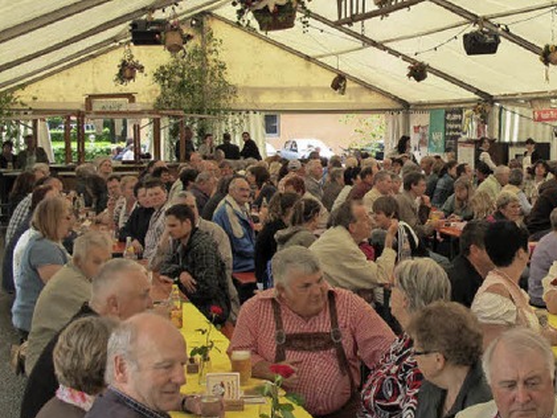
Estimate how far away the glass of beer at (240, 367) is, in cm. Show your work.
Edge pixels: (241, 350), (242, 385)
Real size ~ 14.6 cm
Size in the image = sqrt((242 - 241)**2 + (385 - 350)**2) = 35 px
Focal length ~ 1170 px
Depth = focal length * real size / size in the image = 1170 * 14.6 / 35 = 488.1 cm
